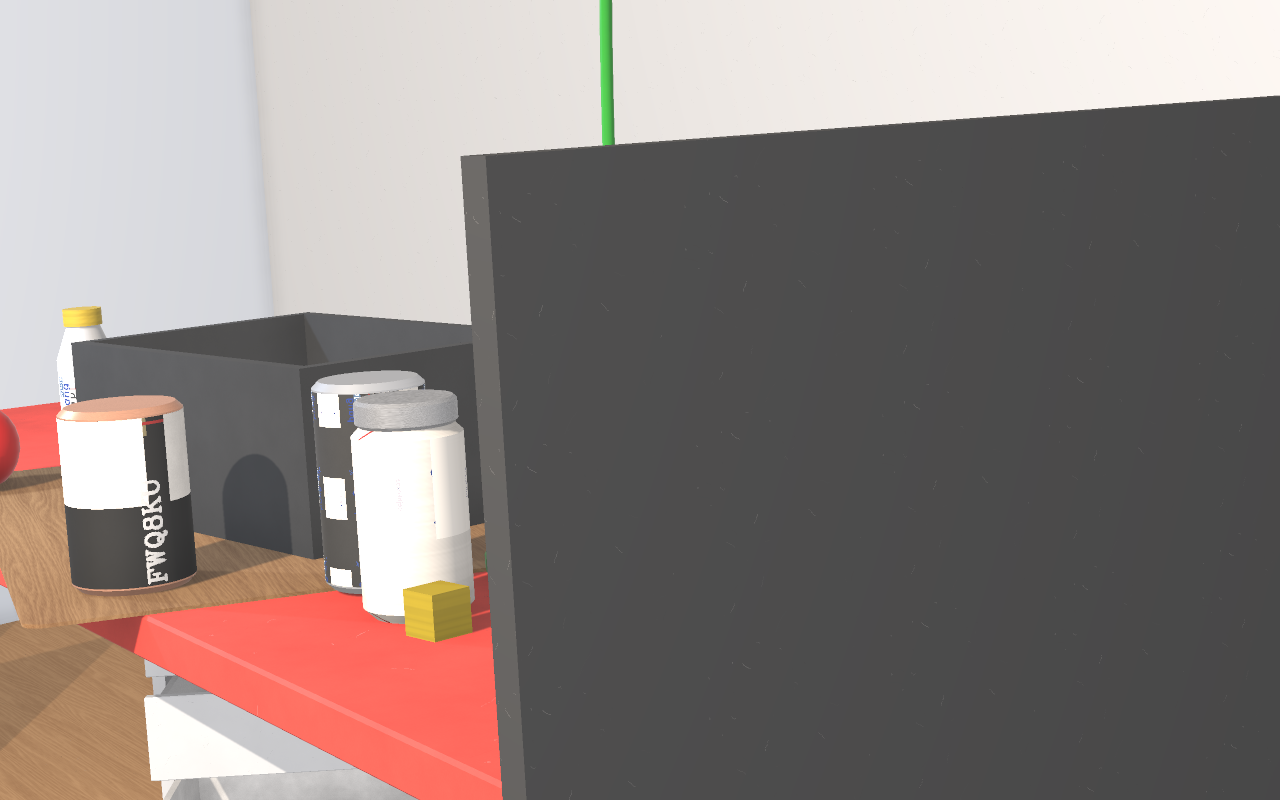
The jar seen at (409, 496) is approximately 0.06 m in width.
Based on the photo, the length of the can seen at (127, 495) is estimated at 0.12 m.
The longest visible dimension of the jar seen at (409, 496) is 0.11 m.
